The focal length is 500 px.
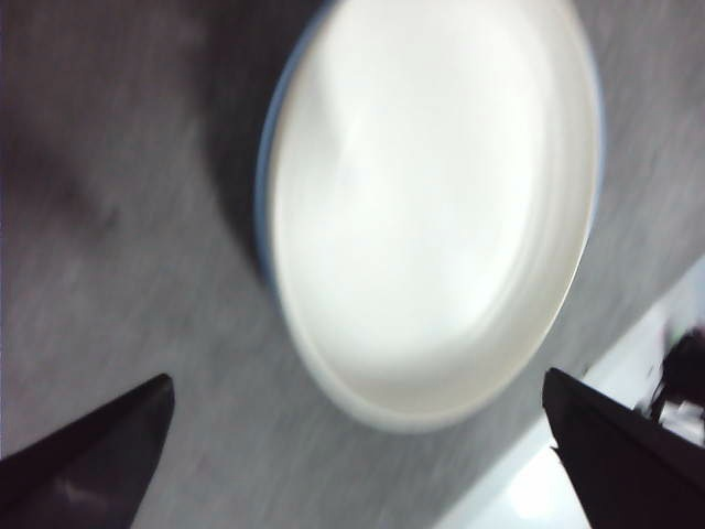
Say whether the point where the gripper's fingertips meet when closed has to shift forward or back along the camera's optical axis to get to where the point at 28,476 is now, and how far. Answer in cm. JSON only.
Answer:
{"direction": "back", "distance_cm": 4.5}

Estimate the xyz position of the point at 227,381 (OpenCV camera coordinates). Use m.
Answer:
(-0.055, 0.048, 0.206)

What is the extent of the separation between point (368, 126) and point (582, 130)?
0.132 meters

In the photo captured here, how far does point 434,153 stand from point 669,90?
0.223 metres

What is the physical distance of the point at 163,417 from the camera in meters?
0.117

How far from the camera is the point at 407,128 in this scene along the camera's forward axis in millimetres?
220

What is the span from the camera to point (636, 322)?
1.300ft

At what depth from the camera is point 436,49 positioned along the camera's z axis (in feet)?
0.723

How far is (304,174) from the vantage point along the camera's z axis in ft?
0.652

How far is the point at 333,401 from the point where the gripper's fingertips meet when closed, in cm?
12.4

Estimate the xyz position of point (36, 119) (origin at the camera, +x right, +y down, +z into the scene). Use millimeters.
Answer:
(-97, -44, 150)

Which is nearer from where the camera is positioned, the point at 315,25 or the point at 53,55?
the point at 53,55

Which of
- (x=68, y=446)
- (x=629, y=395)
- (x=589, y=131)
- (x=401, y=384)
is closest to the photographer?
(x=68, y=446)

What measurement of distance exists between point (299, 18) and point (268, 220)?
77mm

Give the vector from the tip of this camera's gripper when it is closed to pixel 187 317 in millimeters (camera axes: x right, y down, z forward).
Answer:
(-67, -10, 67)

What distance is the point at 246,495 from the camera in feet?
0.740

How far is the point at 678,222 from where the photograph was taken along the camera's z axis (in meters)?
0.397

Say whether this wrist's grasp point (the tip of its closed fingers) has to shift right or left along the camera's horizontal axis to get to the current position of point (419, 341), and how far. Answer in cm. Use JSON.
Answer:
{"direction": "right", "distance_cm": 2.8}

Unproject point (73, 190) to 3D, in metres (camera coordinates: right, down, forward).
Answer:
(-0.091, -0.024, 0.160)

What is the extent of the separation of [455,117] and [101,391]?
187mm

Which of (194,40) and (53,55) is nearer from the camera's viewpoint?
(53,55)

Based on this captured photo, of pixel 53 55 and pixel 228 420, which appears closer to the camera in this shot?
pixel 53 55

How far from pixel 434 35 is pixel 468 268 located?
11.5cm

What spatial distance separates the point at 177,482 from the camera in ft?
0.671

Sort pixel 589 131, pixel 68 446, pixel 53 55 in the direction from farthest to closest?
1. pixel 589 131
2. pixel 53 55
3. pixel 68 446

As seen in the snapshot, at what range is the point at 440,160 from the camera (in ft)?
0.773

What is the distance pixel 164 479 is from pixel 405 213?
15.1cm
